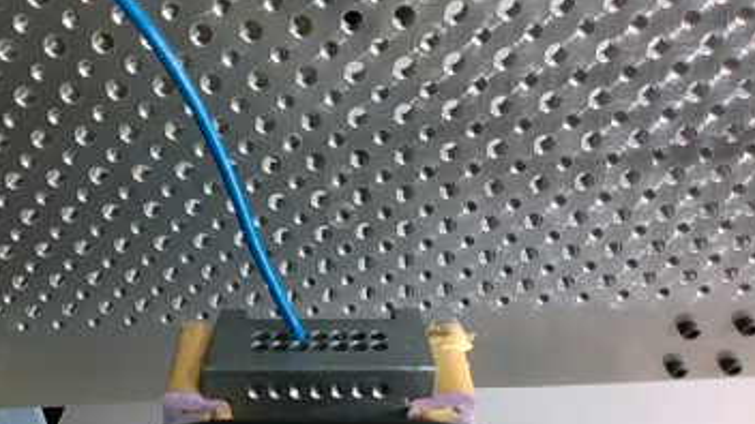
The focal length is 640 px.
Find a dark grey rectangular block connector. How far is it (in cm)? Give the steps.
Location: (350, 375)
Edge pixels: (204, 365), (434, 365)
Size in the image = 434 - 204 = 230 px
Actual size ~ 3.9 cm
Distance from the camera = focal length * actual size / size in the image = 640 * 3.9 / 230 = 10.9 cm
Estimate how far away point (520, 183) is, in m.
0.29
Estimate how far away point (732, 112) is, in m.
0.27
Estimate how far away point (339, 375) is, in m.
0.11
